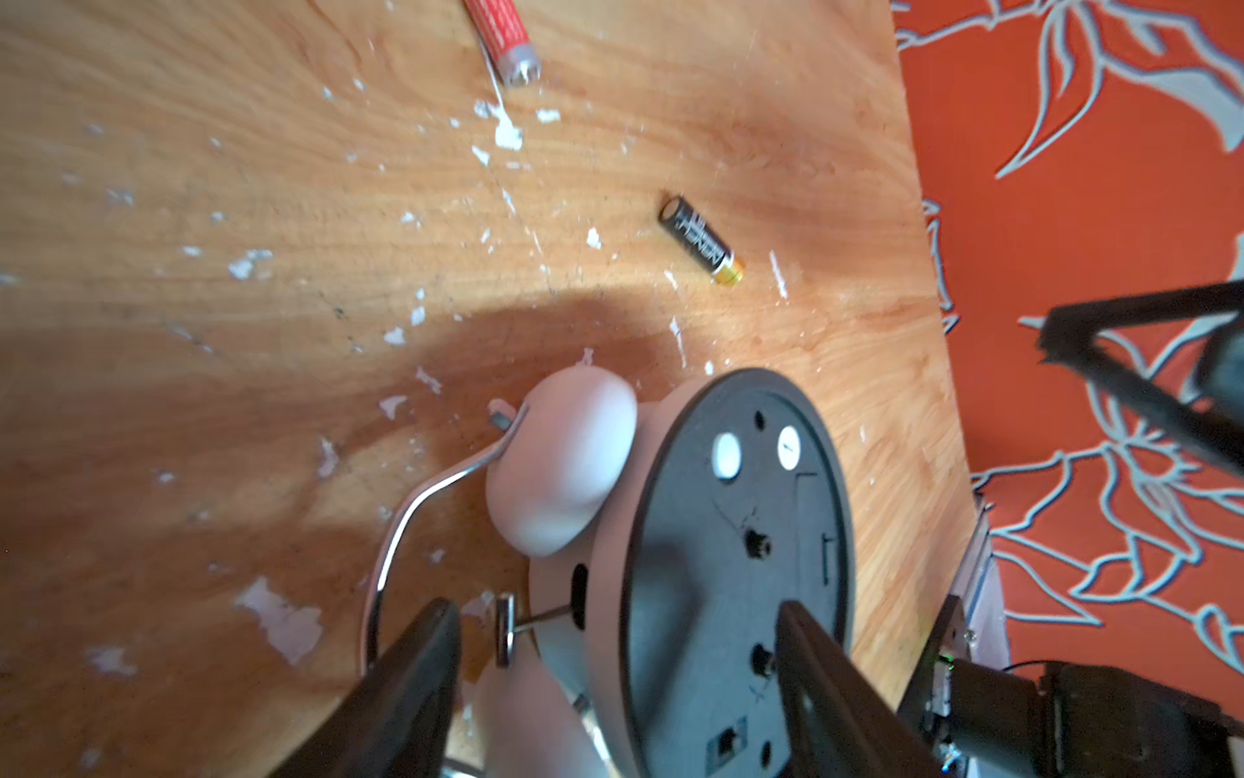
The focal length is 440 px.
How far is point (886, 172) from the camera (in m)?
0.429
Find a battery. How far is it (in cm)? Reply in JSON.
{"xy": [680, 220], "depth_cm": 18.5}
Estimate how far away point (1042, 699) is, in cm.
32.1
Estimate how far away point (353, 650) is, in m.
0.102
